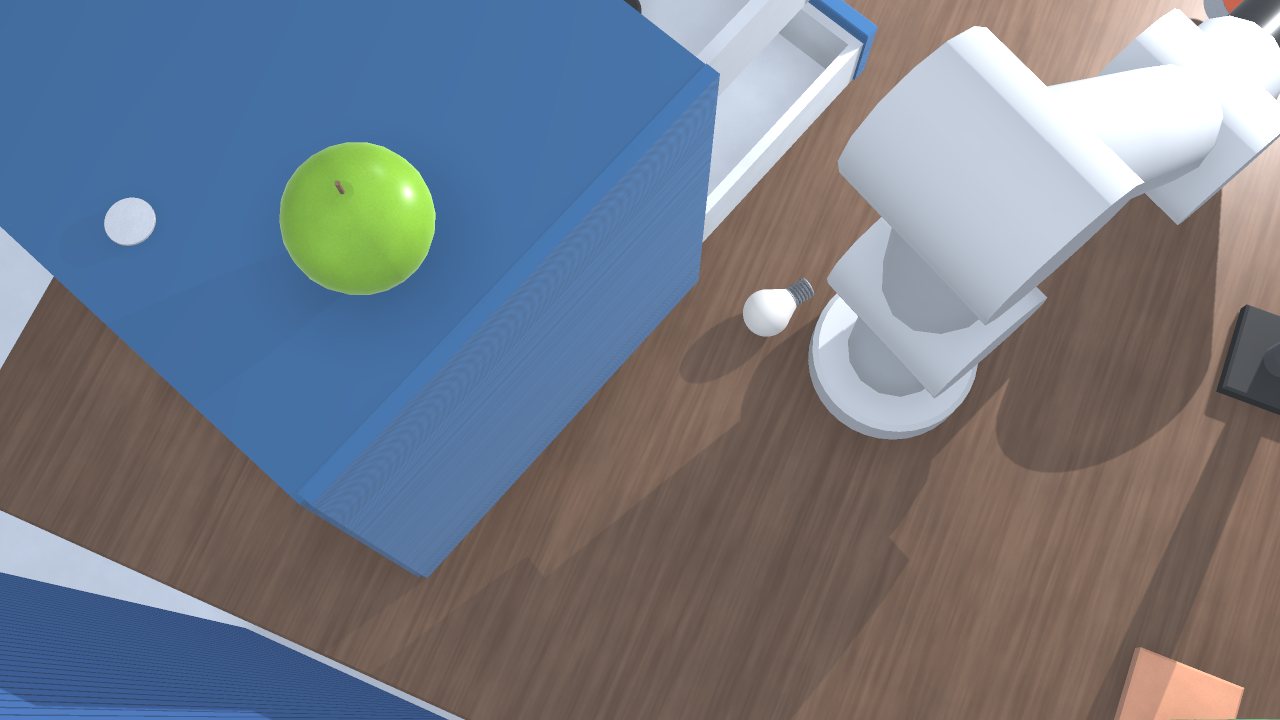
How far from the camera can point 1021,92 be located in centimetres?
56.6

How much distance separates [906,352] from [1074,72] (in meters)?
0.383

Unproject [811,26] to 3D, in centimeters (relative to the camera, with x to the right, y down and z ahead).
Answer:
(13.2, -25.6, 100.3)

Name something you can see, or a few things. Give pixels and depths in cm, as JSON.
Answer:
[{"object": "bulb", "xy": [774, 307], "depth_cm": 96.4}]

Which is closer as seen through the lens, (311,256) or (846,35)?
(311,256)

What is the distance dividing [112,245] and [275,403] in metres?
0.121

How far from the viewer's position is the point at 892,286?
2.470 ft

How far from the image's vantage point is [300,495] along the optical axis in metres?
0.628

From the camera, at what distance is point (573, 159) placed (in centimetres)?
67.3

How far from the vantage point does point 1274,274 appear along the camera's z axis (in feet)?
3.293

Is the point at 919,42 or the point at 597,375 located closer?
the point at 597,375

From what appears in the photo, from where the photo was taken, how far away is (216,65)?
689 mm

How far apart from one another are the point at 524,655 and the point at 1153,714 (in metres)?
0.440

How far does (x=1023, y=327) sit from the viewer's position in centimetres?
99.4

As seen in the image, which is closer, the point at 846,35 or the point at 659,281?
the point at 659,281

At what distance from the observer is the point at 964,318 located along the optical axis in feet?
2.439

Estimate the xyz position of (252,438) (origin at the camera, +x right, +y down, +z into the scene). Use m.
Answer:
(-0.188, 0.038, 0.635)

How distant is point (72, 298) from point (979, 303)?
72.8cm
